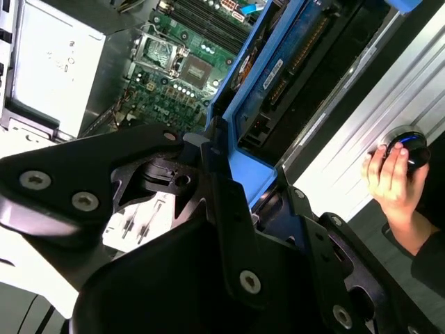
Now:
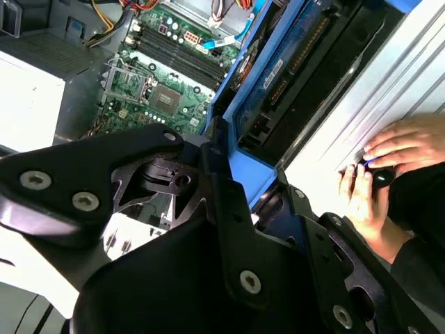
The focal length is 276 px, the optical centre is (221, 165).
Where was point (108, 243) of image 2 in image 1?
[125, 227]
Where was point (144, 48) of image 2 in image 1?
[178, 15]
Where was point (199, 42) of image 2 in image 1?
[235, 9]
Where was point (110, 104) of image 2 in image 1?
[138, 76]
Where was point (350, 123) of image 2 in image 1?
[384, 101]
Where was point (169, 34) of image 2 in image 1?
[204, 0]
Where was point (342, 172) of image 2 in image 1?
[372, 153]
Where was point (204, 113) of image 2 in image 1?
hidden
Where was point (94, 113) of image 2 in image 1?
[119, 86]
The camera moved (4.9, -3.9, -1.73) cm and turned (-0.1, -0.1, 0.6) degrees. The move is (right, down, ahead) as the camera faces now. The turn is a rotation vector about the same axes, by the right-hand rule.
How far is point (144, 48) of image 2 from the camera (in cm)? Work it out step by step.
Match in image 1: (178, 15)
Lens distortion: small
Corrected for the turn = (178, 15) rotated by (0.1, 0.1, -0.6) degrees = (177, 15)
Parallax in x = 177 - 144 = 33 px
Pixels from centre = 177 - 221 = -44 px
Depth = (focal length · move right - pixels from centre · move ahead) / parallax = (276 · 4.9 - (-44) · (-1.73)) / 33 = (1352.4 - 76.12) / 33 = 1276.28 / 33 = 38.7 cm
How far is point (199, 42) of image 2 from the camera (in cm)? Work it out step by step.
Match in image 1: (235, 9)
Lens distortion: small
Corrected for the turn = (235, 9) rotated by (0.1, 0.1, -0.6) degrees = (234, 8)
Parallax in x = 234 - 199 = 35 px
Pixels from centre = 234 - 221 = 13 px
Depth = (focal length · move right - pixels from centre · move ahead) / parallax = (276 · 4.9 - 13 · (-1.73)) / 35 = (1352.4 - (-22.49)) / 35 = 1374.89 / 35 = 39.3 cm
